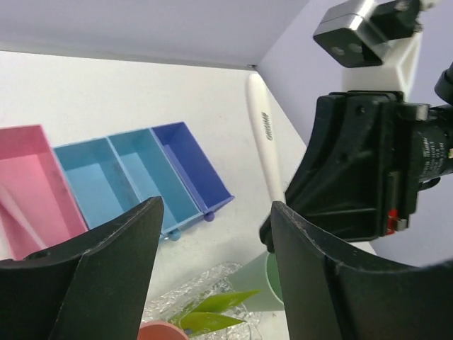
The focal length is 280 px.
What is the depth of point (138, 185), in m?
0.47
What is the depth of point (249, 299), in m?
0.39
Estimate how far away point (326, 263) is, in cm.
6.8
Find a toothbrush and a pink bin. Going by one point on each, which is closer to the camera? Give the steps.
Toothbrush: at (260, 115), depth: about 16.9 cm
Pink bin: at (32, 177), depth: about 38.2 cm
Compare the depths: 16.9 < 38.2
Closer: toothbrush
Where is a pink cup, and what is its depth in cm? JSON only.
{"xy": [153, 329], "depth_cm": 26.9}
